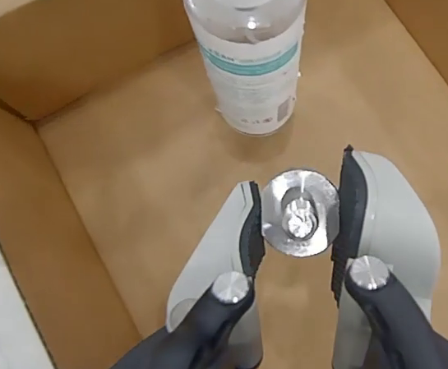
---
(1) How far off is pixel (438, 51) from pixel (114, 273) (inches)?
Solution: roughly 7.9 in
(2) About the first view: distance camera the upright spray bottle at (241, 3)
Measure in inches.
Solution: roughly 4.4 in
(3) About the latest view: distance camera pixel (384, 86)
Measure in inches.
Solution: roughly 8.0 in
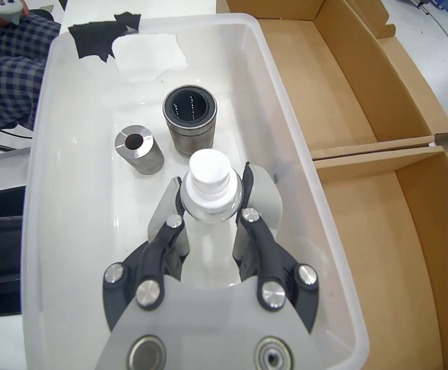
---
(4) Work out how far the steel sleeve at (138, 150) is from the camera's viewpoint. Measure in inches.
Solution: roughly 6.4 in
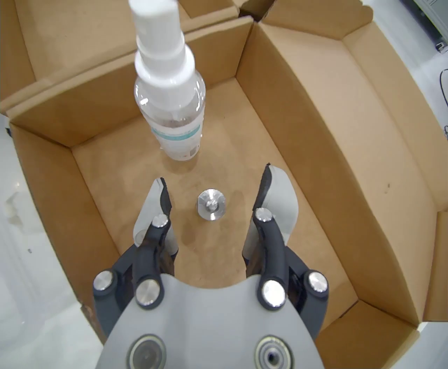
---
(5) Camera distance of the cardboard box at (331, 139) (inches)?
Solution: roughly 5.3 in
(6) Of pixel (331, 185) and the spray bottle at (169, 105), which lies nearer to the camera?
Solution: the spray bottle at (169, 105)
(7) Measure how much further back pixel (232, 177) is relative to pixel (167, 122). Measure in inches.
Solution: roughly 3.6 in
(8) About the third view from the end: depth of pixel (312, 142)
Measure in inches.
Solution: roughly 8.0 in
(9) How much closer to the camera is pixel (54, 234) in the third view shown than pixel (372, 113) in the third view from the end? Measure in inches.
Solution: 3.9 in
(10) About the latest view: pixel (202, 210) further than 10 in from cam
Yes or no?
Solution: no
